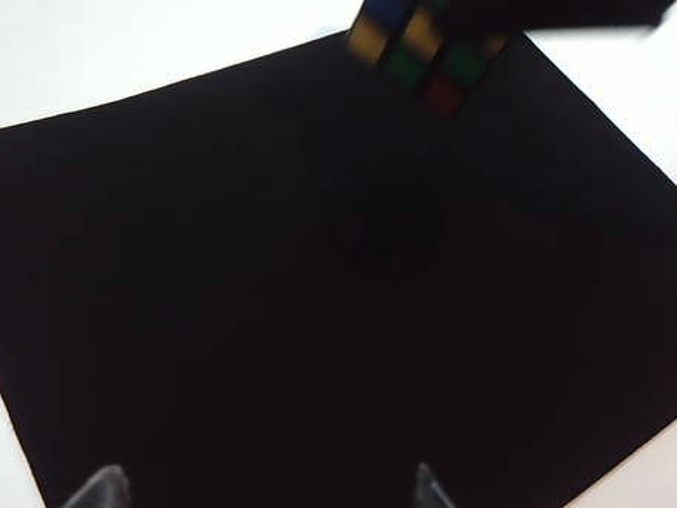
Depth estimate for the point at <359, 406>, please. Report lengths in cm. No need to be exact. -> 30 cm
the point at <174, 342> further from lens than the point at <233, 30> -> nope
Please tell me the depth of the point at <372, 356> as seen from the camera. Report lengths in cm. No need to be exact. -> 31 cm
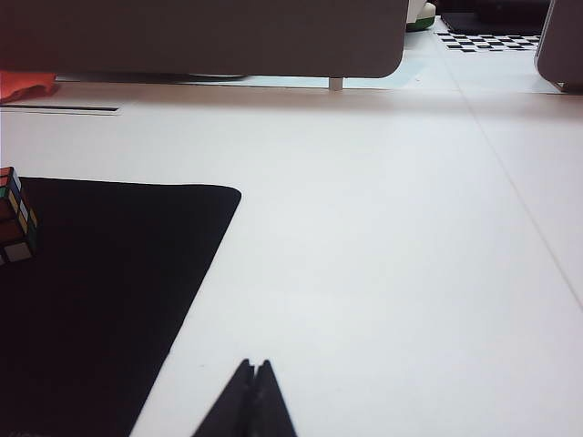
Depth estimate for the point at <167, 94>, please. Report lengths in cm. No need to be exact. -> 69 cm
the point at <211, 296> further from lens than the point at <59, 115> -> nope
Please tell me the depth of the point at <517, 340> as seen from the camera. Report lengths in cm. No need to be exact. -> 27 cm
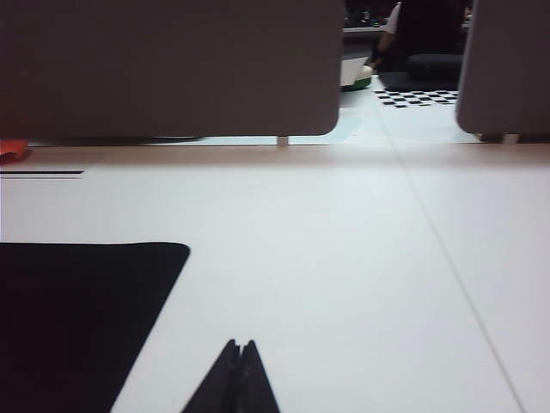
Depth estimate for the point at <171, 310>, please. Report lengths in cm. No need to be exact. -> 35 cm
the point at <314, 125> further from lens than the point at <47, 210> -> yep
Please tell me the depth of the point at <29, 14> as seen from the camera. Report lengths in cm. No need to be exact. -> 64 cm
